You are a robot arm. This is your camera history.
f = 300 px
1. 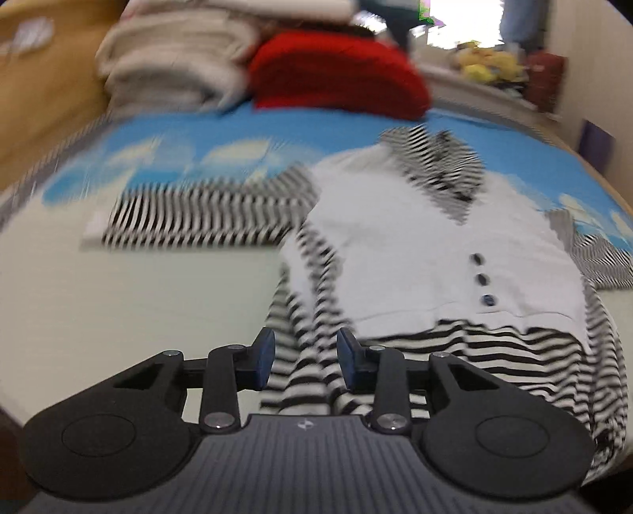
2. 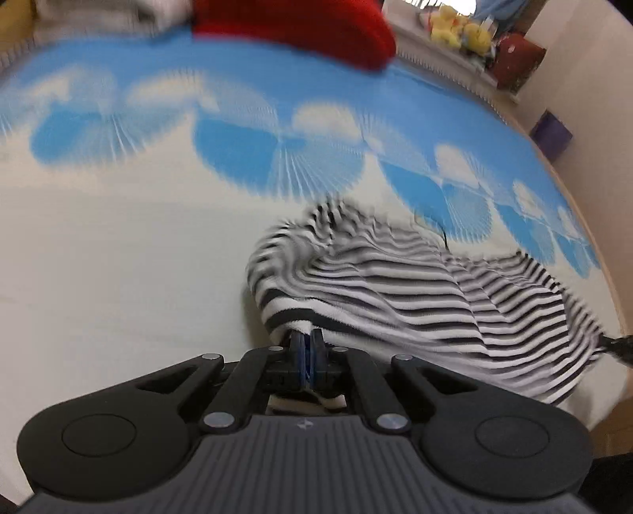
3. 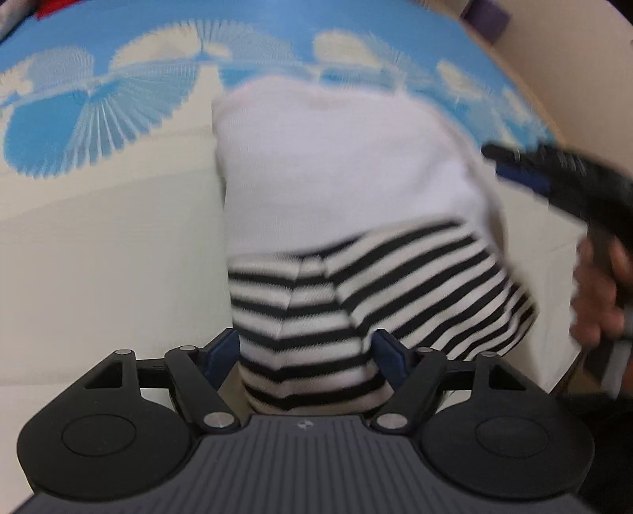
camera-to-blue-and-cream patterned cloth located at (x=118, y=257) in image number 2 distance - 9.7 in.
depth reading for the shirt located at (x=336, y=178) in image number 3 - 6.4 in.
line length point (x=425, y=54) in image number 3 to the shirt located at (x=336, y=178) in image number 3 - 24.0 in.
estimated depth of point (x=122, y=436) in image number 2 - 1.8 in.
